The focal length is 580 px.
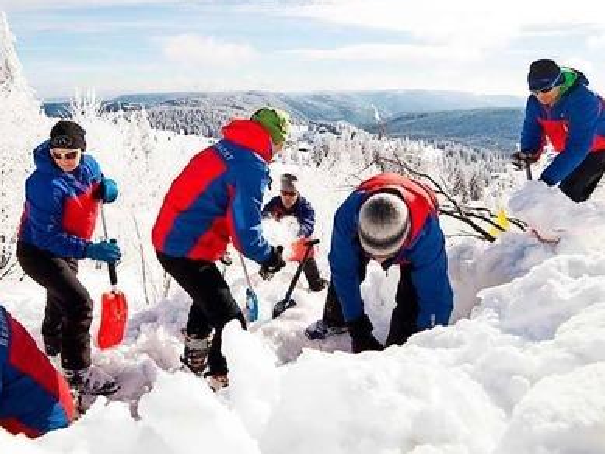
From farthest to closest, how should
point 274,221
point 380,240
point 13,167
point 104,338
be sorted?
point 13,167, point 274,221, point 104,338, point 380,240

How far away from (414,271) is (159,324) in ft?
9.84

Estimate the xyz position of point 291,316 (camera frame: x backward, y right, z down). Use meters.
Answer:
(-5.46, -0.11, 0.83)

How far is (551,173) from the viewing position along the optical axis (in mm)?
4950

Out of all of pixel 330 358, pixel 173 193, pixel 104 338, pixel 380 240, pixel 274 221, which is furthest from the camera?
pixel 274 221

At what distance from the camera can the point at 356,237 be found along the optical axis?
3.81m

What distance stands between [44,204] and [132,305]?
358cm

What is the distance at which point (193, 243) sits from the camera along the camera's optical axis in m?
4.33

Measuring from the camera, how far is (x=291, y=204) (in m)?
6.90

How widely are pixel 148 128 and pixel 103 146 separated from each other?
4.85m

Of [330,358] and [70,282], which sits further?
[70,282]

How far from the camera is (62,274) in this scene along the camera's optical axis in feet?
14.9

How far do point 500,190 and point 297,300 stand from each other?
20530 millimetres

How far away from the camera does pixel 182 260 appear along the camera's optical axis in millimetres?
4377

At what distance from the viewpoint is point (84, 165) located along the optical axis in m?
4.87

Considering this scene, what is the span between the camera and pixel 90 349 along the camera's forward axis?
4.97 meters

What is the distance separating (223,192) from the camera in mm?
4168

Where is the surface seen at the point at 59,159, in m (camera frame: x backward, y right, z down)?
(-4.58, -2.00, -0.55)

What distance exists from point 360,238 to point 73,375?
2.65 meters

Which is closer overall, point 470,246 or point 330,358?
point 330,358

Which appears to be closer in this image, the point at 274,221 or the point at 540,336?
the point at 540,336

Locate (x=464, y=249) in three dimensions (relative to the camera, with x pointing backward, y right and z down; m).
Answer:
(-5.32, 1.45, 0.20)

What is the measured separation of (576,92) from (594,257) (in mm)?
2529
